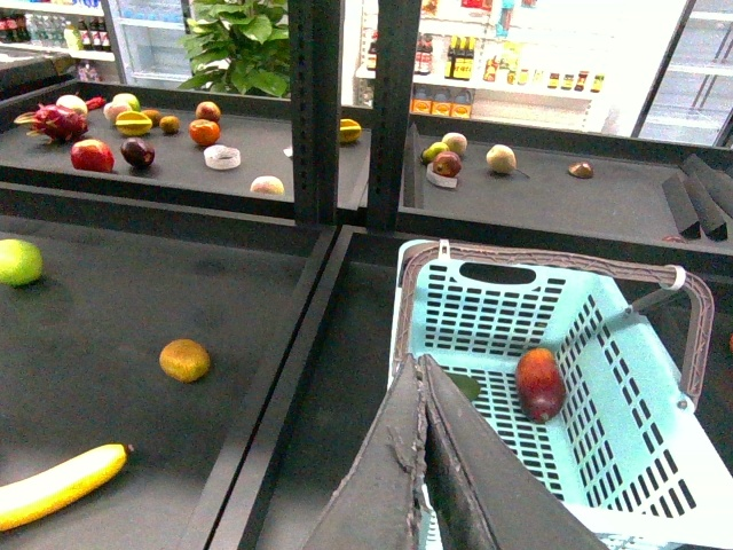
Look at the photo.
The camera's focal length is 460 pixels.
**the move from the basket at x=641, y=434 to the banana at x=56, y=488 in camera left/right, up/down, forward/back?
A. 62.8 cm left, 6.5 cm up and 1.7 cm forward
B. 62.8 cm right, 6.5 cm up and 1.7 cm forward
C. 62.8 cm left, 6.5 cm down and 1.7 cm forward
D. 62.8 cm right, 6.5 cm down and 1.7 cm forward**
C. 62.8 cm left, 6.5 cm down and 1.7 cm forward

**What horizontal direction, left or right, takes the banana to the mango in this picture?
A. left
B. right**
B. right

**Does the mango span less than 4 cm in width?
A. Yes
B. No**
B. No

